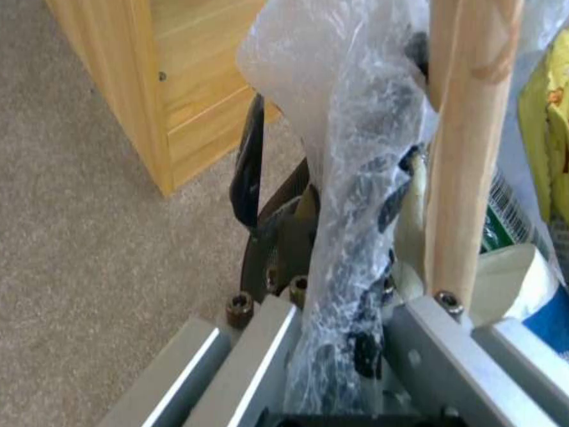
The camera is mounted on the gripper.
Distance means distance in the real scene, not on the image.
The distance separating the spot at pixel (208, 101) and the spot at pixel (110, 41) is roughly 4.6 inches.
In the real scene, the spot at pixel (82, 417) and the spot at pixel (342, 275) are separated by 13.1 inches, point to point.
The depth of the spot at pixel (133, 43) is 12.1 inches.
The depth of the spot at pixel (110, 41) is 14.0 inches.
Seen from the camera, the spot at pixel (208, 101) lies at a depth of 15.4 inches.
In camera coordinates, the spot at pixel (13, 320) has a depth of 13.0 inches.
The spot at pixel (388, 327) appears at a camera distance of 3.8 inches.
